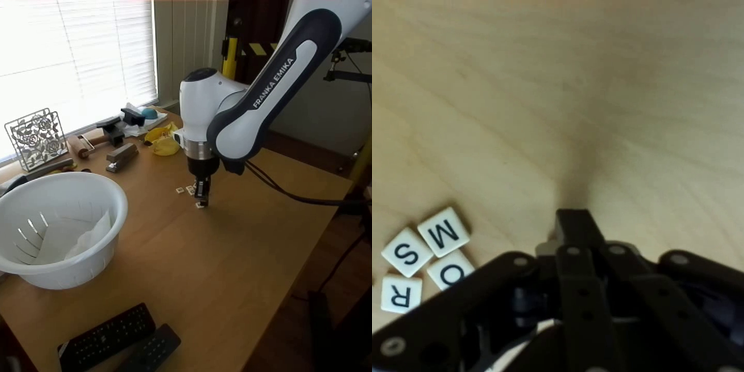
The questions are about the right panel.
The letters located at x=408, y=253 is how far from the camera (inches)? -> About 6.9 inches
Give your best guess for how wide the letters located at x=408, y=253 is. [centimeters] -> About 1.9 centimeters
